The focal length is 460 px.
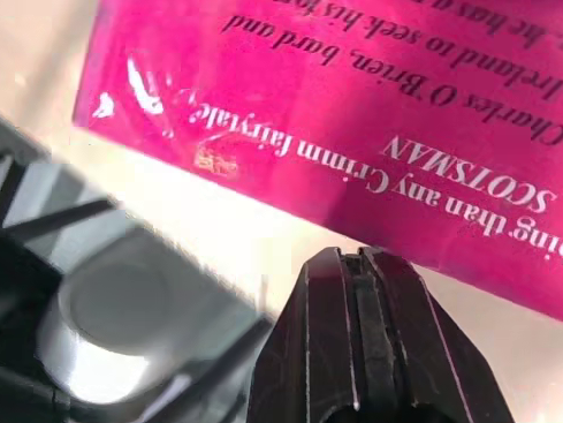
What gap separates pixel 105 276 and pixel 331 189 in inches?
9.64

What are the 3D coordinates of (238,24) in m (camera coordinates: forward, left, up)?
(0.100, 0.009, 0.041)

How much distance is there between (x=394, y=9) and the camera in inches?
3.50

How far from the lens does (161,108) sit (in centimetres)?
10.7

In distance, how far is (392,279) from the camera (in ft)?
0.24

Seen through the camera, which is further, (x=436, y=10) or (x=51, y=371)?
(x=51, y=371)

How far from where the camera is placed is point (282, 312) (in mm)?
73

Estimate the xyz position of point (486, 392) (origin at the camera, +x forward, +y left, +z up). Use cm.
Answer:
(5.9, -2.8, -2.4)

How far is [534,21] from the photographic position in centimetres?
8.0

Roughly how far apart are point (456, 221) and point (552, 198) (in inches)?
0.70

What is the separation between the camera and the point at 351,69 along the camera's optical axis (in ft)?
0.30

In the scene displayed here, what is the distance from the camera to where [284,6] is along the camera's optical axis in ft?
0.31

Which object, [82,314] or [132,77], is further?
[82,314]

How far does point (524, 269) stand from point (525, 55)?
4.1 cm

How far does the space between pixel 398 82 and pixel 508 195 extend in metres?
0.03

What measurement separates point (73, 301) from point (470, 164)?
10.61 inches

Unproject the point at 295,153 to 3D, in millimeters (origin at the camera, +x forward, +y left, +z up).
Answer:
(99, -3, 12)

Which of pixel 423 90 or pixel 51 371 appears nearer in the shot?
pixel 423 90

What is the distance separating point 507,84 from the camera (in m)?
0.08

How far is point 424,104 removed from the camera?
0.09 meters
